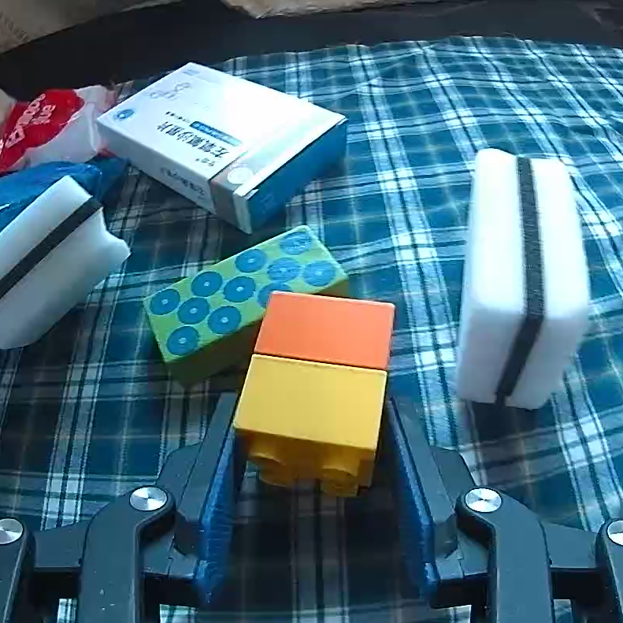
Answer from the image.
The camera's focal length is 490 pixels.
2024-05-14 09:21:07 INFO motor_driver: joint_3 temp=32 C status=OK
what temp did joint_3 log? joint_3 logged 32 C.
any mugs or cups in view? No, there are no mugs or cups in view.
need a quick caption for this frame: A robot gripper around toy blocks, with a medicine box and white sponges nearby.
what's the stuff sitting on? a blue and white plaid cloth
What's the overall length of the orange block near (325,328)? ~3.1 centimetres
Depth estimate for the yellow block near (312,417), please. ~10.1 centimetres
